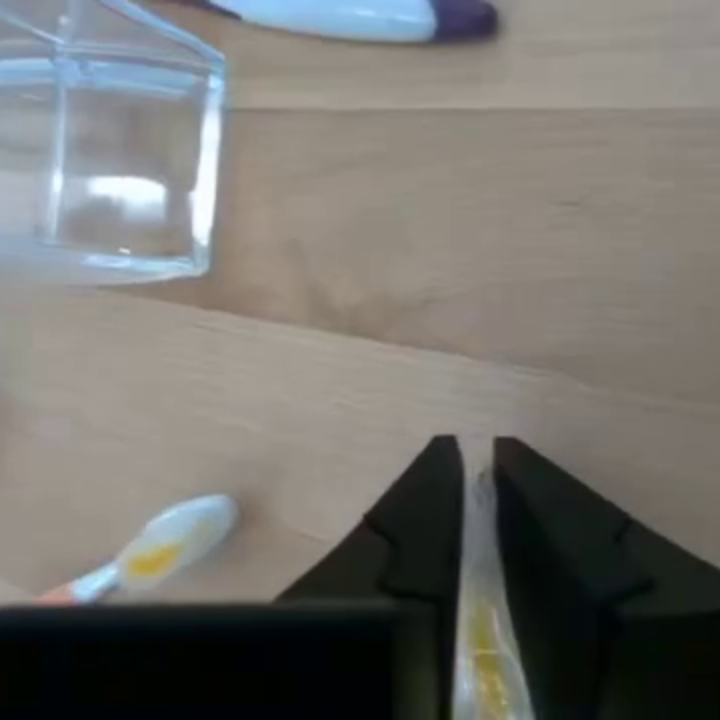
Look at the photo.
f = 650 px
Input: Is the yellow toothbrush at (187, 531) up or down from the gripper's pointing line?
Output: down
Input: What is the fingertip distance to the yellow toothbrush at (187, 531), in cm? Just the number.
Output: 7.4
